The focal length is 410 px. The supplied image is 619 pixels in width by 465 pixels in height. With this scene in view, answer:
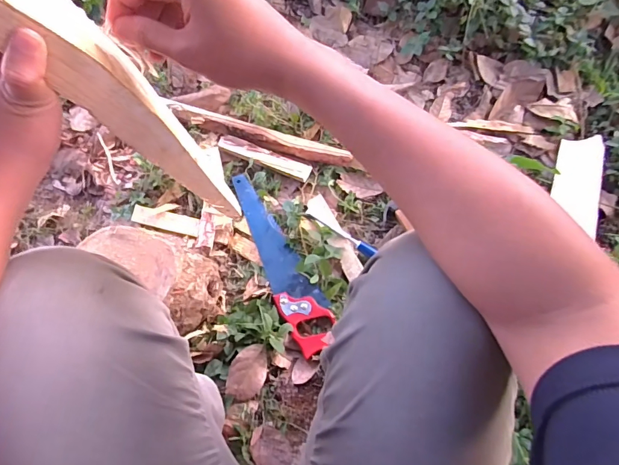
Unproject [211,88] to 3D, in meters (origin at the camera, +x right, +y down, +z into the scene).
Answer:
(-0.231, -0.336, 0.956)

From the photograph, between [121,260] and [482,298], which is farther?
[121,260]

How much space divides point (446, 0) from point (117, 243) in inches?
35.86

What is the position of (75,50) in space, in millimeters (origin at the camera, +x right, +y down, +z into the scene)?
(-158, -122, 275)

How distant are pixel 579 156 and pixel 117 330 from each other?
37.49 inches

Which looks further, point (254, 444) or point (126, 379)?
point (254, 444)

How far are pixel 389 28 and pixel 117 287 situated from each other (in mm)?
961

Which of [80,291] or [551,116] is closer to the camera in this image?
[80,291]

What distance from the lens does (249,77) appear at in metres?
0.290

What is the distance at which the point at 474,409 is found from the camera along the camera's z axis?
0.265 m

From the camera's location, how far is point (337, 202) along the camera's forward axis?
0.881 metres

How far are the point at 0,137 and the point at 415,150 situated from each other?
0.944 ft

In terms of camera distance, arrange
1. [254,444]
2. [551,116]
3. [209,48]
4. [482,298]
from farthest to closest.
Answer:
1. [551,116]
2. [254,444]
3. [209,48]
4. [482,298]

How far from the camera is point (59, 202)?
0.917 meters

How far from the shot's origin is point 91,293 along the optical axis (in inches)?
12.84

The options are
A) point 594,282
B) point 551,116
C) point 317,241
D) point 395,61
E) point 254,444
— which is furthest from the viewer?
point 395,61

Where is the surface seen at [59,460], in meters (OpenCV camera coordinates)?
(-0.190, 0.173, 0.309)

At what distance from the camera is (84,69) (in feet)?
0.945

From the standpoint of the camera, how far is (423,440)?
0.281 m

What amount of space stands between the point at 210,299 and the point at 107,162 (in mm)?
444

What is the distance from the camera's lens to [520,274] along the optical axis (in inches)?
9.35

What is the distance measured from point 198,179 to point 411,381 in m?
0.295

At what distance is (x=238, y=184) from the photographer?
0.892 m
